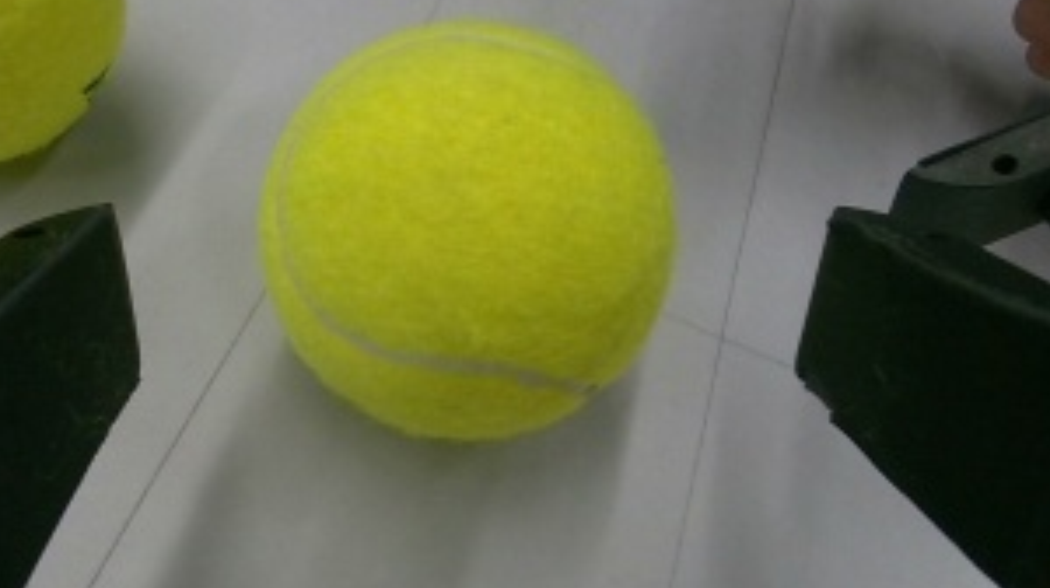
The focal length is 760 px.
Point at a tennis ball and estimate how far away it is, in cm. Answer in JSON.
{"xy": [467, 232], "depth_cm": 9.5}
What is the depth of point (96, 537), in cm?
12.5
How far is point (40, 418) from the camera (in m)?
0.08
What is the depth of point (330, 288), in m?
0.10
